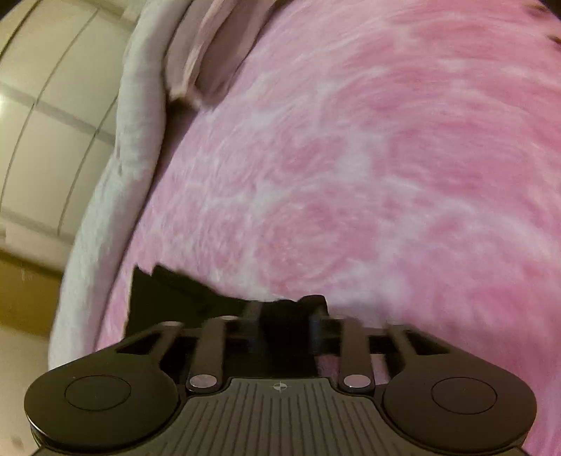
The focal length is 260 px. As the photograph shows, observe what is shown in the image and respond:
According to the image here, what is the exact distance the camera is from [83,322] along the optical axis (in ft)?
2.009

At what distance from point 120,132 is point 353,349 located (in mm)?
694

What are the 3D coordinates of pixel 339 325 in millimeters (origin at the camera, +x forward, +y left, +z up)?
(92, -27, -34)

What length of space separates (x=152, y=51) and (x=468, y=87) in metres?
0.624

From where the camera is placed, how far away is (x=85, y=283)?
0.604 m

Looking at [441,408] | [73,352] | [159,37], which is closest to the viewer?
[441,408]

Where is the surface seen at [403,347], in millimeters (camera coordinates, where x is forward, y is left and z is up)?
(68, -42, -35)

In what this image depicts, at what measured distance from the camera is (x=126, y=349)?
0.217ft

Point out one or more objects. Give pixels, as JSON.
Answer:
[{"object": "pink blanket", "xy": [385, 175]}, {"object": "white wardrobe", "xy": [45, 122]}, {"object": "black garment", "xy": [175, 294]}]

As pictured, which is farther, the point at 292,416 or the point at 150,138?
the point at 150,138

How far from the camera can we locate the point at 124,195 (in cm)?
58.1

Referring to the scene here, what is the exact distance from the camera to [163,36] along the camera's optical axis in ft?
1.412

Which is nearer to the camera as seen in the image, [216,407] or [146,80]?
[216,407]

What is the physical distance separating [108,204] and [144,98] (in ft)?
0.949

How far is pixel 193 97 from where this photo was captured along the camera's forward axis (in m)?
0.512

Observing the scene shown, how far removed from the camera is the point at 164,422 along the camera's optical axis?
0.130 feet

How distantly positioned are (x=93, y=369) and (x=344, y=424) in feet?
0.209

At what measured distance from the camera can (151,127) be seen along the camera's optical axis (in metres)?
0.559
